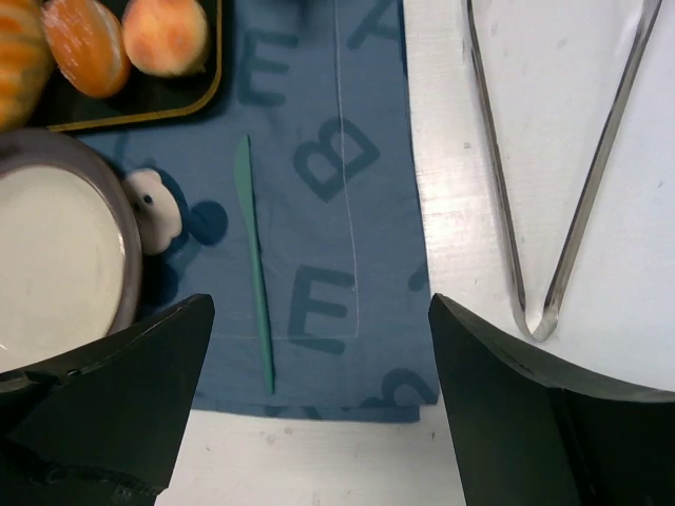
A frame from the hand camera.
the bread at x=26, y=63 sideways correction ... Left: 0.244 m
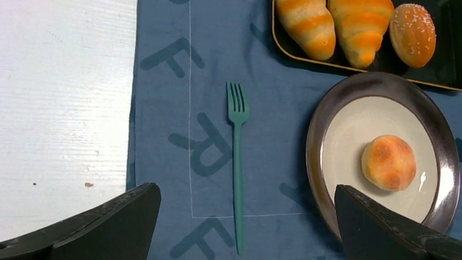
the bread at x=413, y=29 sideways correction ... Right: 0.197 m
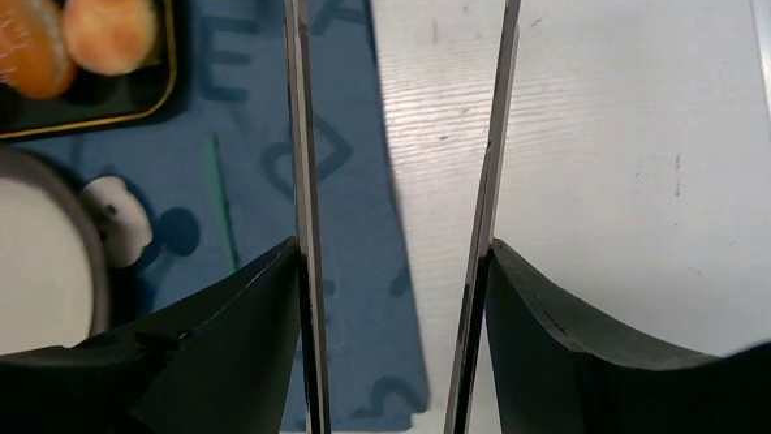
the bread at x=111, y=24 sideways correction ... Left: 0.193 m
